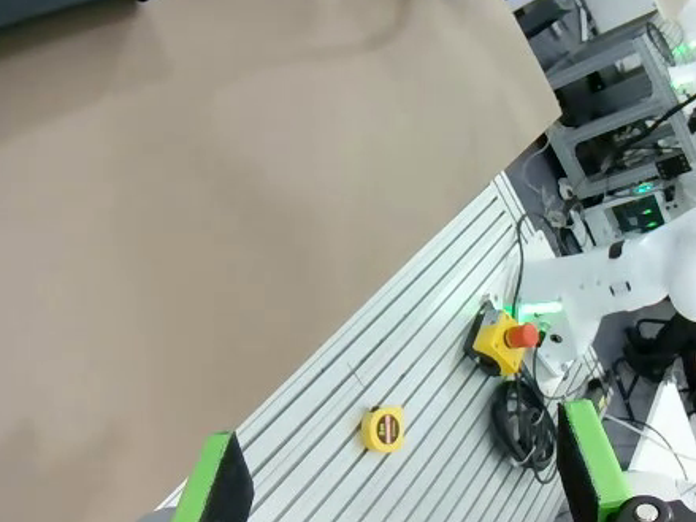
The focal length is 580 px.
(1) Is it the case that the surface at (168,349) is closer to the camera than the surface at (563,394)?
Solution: yes
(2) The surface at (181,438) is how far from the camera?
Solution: 43.8 centimetres
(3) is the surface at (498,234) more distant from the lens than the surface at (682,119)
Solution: no
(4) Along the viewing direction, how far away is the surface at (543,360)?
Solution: 97.0 centimetres
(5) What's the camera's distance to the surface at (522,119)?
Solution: 88.2 centimetres
